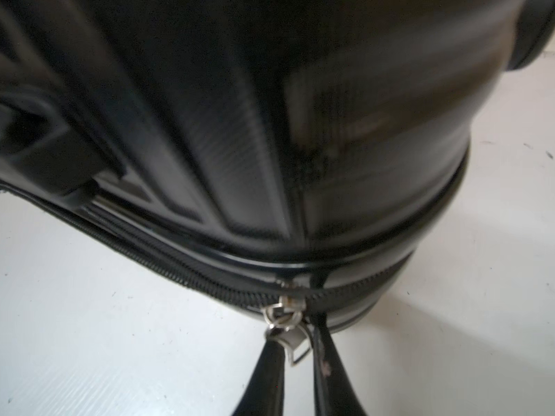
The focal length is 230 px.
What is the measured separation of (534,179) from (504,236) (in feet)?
0.252

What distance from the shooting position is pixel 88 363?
18.5 centimetres

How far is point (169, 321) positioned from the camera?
0.191 meters

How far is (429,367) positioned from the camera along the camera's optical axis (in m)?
0.143

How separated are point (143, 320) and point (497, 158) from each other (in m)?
0.357

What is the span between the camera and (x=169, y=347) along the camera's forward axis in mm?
180

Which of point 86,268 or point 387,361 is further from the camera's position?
point 86,268

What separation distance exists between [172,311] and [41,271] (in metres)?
0.155

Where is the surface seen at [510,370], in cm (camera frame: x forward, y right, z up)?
(13.4, 14.1, -9.2)

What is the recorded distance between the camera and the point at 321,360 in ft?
0.239

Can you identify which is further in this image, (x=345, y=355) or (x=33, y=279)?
(x=33, y=279)

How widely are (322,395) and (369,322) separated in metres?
0.118

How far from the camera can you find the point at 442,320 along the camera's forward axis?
15.5 centimetres

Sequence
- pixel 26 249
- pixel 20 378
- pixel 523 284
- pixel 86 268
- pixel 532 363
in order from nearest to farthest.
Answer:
pixel 532 363 → pixel 523 284 → pixel 20 378 → pixel 86 268 → pixel 26 249

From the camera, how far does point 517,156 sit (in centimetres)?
22.0

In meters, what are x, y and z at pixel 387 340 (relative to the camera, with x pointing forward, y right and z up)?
(0.156, 0.075, -0.084)

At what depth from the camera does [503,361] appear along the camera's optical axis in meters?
0.137
